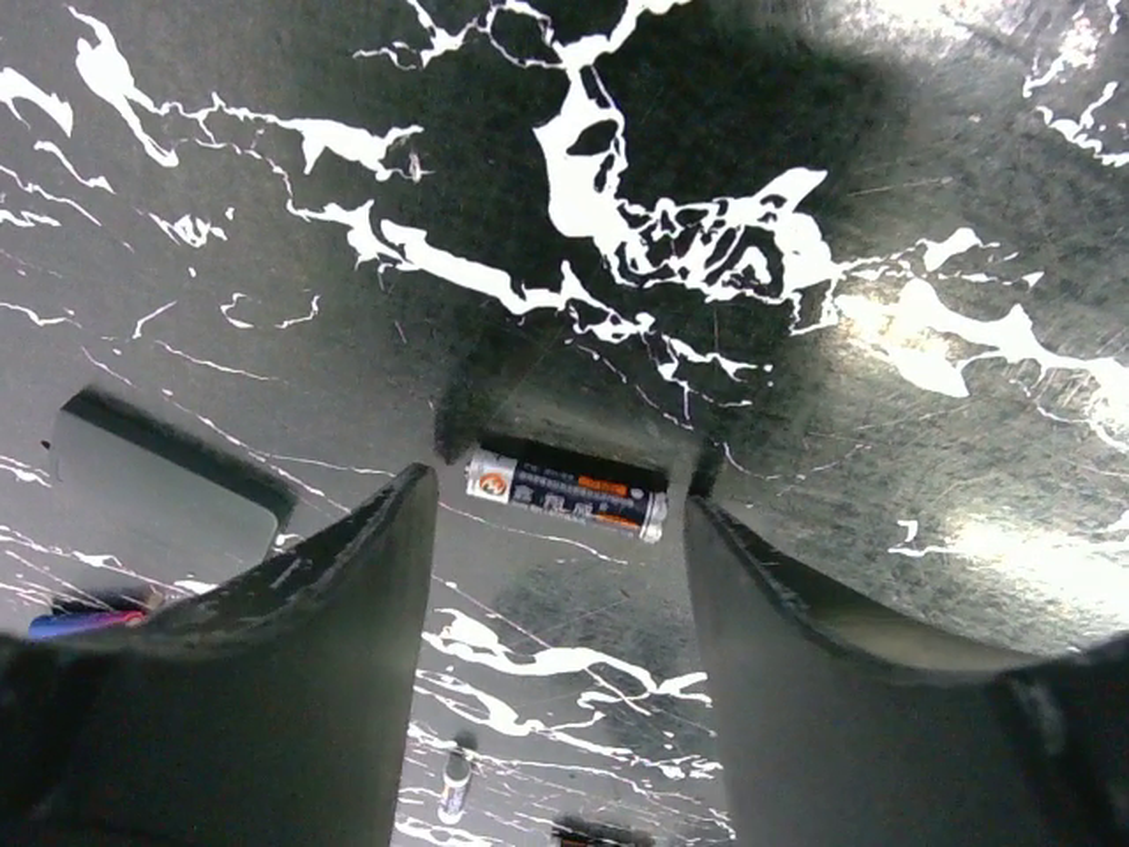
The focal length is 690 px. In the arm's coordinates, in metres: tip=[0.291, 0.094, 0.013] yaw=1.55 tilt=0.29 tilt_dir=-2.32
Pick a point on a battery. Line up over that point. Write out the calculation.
Battery: at (586, 498)
Going straight down, the gripper lands at: (563, 519)
Error right in the image: about 0.004 m
Error up in the image: about 0.005 m
Image right, in the arm's axes = (cos(yaw), sin(yaw)) = (cos(1.55), sin(1.55)) = (0.021, 1.000)
Image up, in the arm's axes = (-sin(yaw), cos(yaw)) = (-1.000, 0.021)
Move = error right * image right + error up * image up = 0.004 * (0.021, 1.000) + 0.005 * (-1.000, 0.021) = (-0.005, 0.004) m
Goal = tip + move = (0.291, 0.094) + (-0.005, 0.004) = (0.286, 0.098) m
Distance to move = sqrt((-0.005)^2 + 0.004^2) = 0.006 m
Lined up before the move (within 0.02 m)? 0.006 < 0.02, so yes
